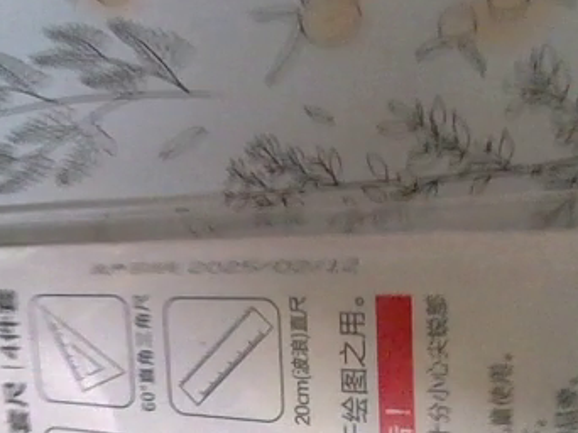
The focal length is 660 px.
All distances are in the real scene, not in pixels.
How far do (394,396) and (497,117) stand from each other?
0.173ft

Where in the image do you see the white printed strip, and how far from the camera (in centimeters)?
(318, 400), 12.7 centimeters

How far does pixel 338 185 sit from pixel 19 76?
0.076m

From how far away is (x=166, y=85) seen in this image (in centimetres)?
13.6

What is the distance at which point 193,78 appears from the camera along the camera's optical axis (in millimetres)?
135

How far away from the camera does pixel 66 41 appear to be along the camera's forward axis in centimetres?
14.1

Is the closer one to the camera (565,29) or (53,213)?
(565,29)

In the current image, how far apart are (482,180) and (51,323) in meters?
0.094

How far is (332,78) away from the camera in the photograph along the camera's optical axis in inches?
5.07

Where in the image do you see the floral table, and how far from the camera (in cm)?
(409, 7), 12.5 cm

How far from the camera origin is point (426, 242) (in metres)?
0.122

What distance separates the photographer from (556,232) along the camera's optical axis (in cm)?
11.6

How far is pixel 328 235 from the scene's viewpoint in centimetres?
13.0

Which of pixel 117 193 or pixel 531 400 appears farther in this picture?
pixel 117 193

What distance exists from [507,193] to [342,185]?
0.095 feet

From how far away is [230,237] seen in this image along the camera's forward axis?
13.4cm

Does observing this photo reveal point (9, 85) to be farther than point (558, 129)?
Yes

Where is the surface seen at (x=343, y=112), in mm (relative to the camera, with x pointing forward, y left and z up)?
(129, -10, 19)

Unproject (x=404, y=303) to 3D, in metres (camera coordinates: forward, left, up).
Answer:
(0.121, -0.020, -0.016)
